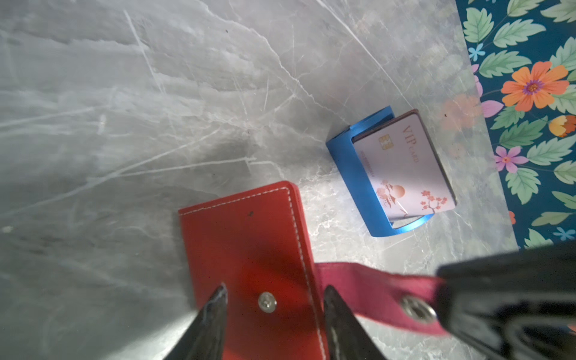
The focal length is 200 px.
What's the z-distance of the whitish-pink credit card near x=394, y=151 from the camera? Answer in cm.
around 17.7 cm

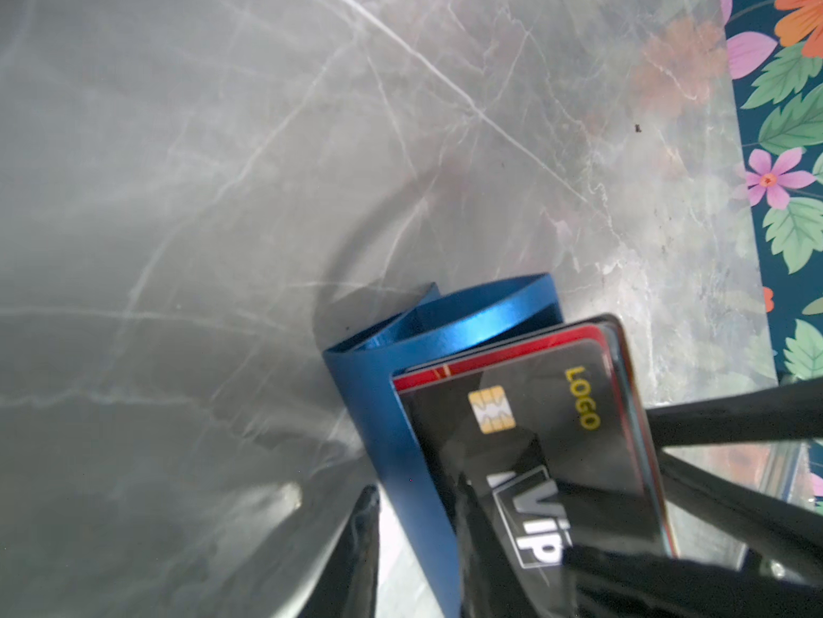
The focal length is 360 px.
What's the z-distance of the dark VIP credit card from the camera? Answer in cm.
around 7.6 cm

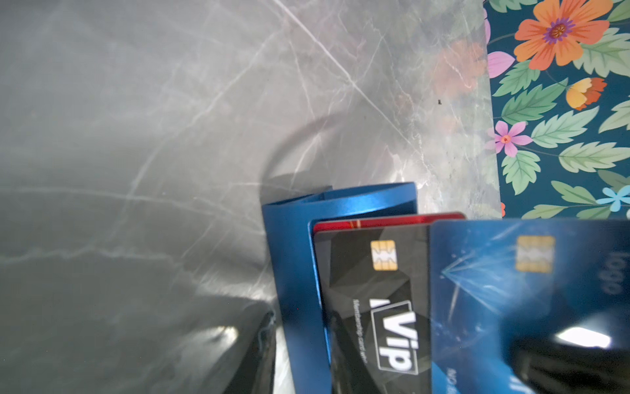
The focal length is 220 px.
What's the z-distance of the blue credit card from the camera? Answer in cm.
around 6.5 cm

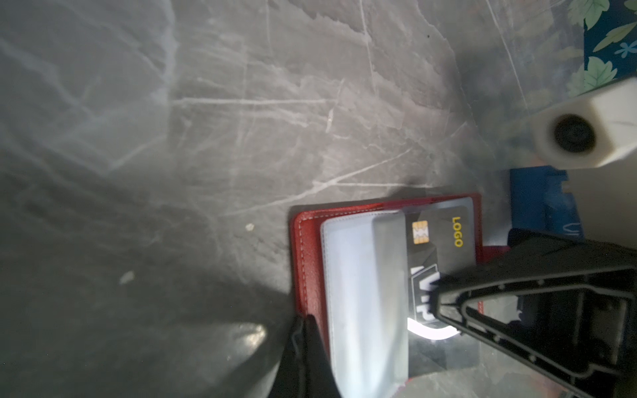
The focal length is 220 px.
What's the z-distance of the red card holder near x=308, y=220 from the camera? Answer in cm.
around 9.7 cm

